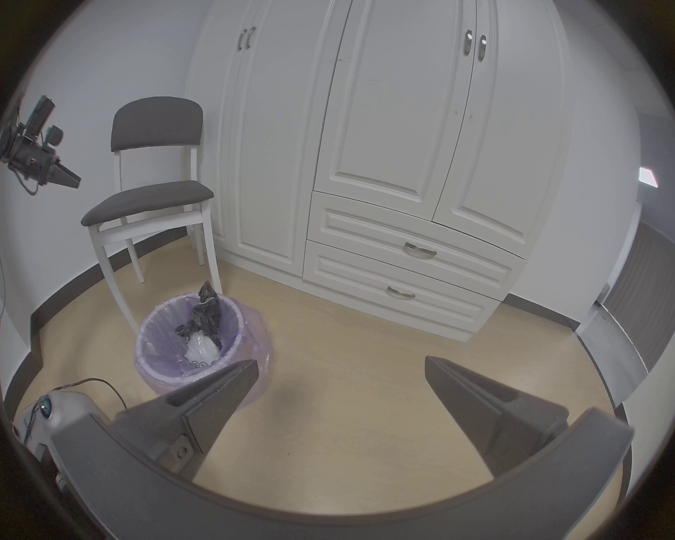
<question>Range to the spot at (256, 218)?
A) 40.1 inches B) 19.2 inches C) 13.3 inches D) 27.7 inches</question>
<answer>D</answer>
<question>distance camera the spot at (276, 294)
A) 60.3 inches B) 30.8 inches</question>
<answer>B</answer>
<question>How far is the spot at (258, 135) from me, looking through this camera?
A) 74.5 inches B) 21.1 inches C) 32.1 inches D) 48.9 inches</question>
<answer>B</answer>
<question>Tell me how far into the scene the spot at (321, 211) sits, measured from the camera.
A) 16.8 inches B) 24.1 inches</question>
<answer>B</answer>
